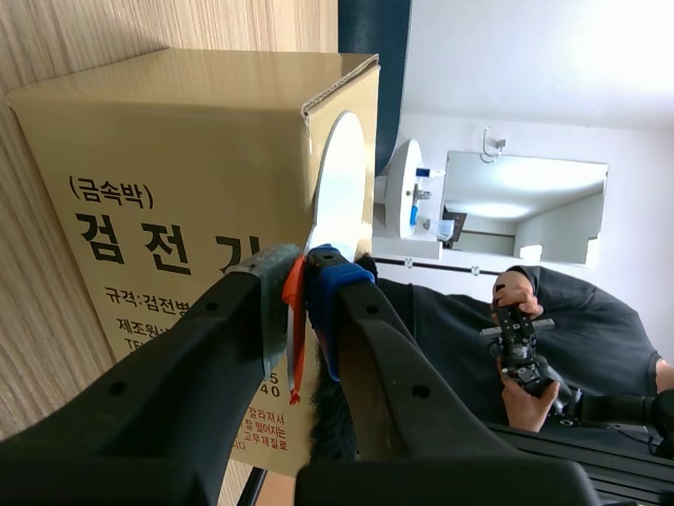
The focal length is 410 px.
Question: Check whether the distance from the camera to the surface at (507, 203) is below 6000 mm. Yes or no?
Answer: Yes.

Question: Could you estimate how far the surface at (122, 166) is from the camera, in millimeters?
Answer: 128

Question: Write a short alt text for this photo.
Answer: Robot gripper in front of a Korean-labelled cardboard box

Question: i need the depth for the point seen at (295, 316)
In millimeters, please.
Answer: 107

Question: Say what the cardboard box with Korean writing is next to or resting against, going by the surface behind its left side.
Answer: a wood-grain surface

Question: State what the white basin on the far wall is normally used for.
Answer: washing hands

